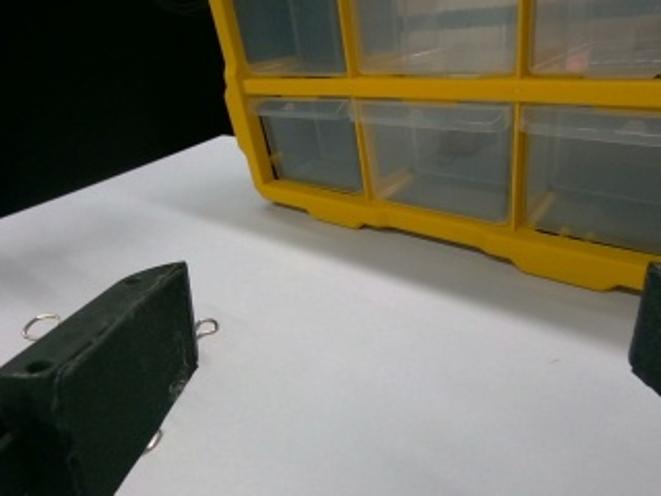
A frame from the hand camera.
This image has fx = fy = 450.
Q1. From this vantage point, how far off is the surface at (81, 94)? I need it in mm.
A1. 883 millimetres

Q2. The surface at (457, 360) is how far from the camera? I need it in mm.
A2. 228 millimetres

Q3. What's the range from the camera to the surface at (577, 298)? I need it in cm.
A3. 24.9 centimetres

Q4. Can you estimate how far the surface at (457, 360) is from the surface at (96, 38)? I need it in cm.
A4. 92.8 centimetres

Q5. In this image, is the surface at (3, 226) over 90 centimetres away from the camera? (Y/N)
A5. N

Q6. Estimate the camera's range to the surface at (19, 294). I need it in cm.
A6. 38.5 centimetres

